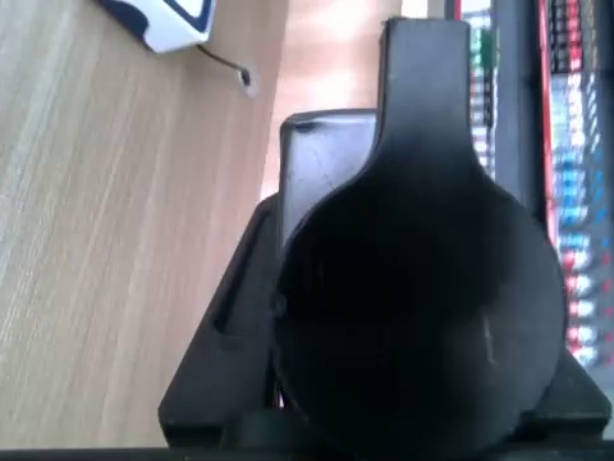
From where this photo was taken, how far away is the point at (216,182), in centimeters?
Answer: 52.8 centimeters
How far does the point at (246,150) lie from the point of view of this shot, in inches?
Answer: 23.3 inches
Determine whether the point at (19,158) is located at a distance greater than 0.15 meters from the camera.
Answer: yes
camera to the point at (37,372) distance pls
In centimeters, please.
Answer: 31.9 centimeters
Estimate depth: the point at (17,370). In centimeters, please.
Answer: 30.6 centimeters
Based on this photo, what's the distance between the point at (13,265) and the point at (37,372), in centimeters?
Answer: 8.4 centimeters
